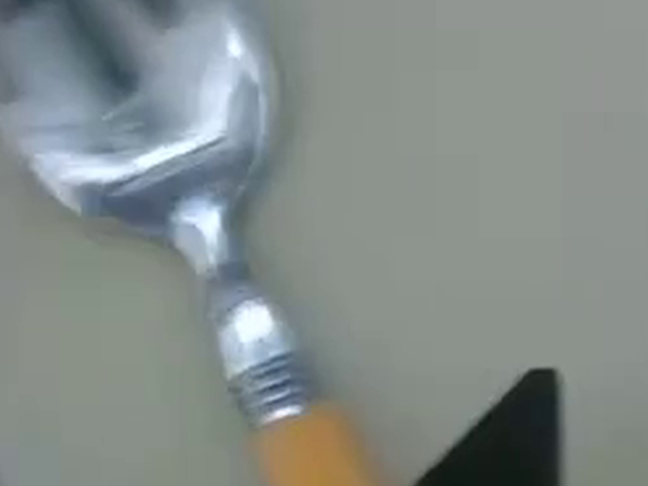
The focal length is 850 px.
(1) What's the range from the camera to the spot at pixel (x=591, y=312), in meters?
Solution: 0.147 m
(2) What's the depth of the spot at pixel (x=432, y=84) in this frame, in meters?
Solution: 0.160 m
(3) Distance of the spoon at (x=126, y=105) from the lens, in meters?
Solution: 0.163 m
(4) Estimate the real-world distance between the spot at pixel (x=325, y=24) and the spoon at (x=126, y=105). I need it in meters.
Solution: 0.039 m
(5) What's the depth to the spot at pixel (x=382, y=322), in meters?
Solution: 0.153 m
